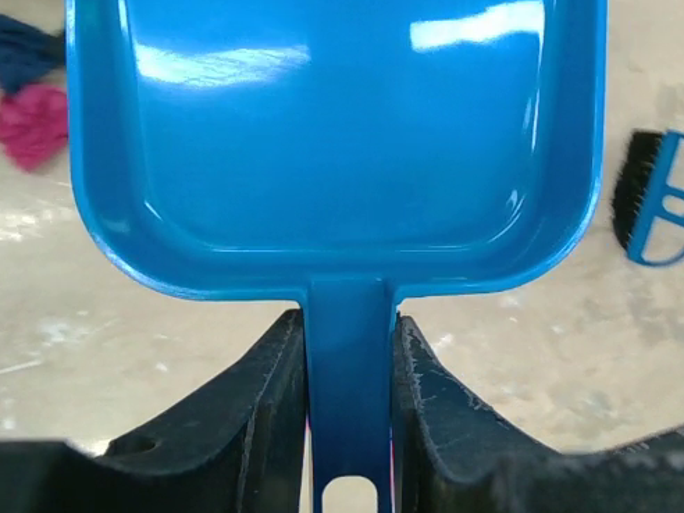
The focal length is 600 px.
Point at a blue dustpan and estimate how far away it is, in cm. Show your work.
Location: (337, 60)
Opposite edges: (82, 217), (588, 217)
Size in the image = 588 - 82 = 506 px
Physical size ≈ 11.0 cm
Depth = focal length * physical size / size in the image = 600 * 11.0 / 506 = 13.0 cm
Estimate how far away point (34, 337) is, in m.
0.354
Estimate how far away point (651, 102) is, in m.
0.513
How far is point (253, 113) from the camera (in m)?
0.142
